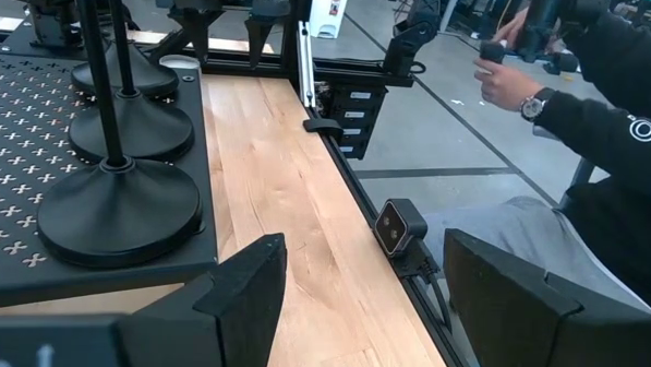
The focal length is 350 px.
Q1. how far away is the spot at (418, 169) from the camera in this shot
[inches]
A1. 87.0 in.

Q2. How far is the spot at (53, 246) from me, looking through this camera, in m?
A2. 0.150 m.

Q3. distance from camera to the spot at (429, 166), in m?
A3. 2.258 m.

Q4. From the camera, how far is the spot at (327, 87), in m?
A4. 0.721 m.

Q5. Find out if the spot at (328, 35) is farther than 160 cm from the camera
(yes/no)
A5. Yes.

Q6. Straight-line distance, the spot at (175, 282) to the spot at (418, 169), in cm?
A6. 214.9 cm.

